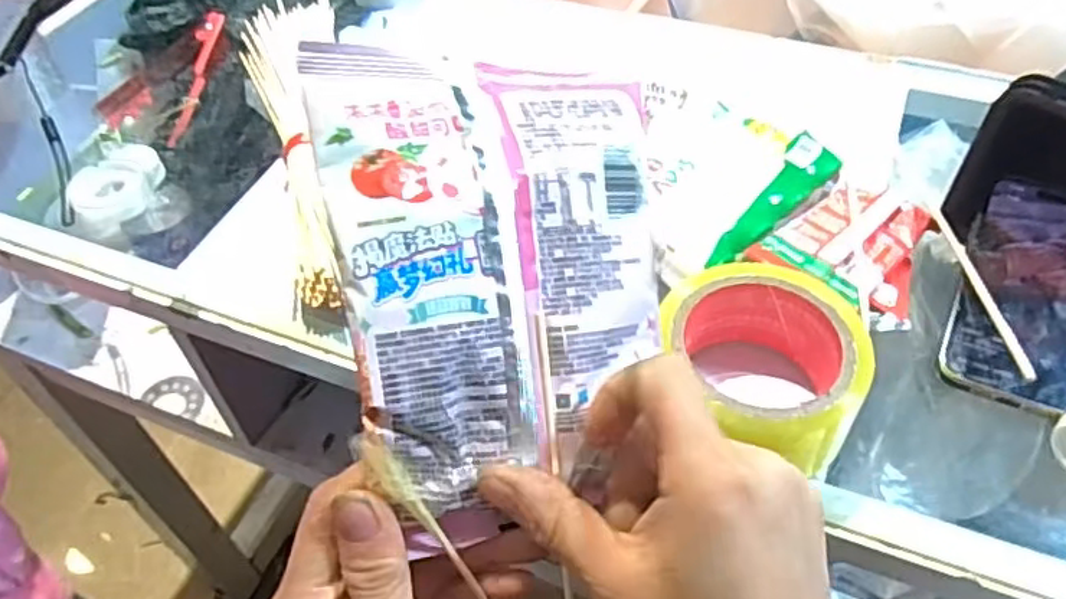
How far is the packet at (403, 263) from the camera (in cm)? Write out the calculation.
Edges: (370, 45), (468, 545)
Actual span ≈ 16.2 cm
Span in the image = √((468 - 370)² + (545 - 45)²) = 510 px
Focal length ≈ 820 px
Depth = focal length · actual span / span in the image = 820 · 16.2 / 510 = 26.0 cm
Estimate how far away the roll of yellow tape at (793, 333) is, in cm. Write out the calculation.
Edges: (660, 303), (862, 405)
Actual span ≈ 11.4 cm
Span in the image = √((862 - 660)² + (405 - 303)²) = 226 px
Depth = focal length · actual span / span in the image = 820 · 11.4 / 226 = 41.4 cm
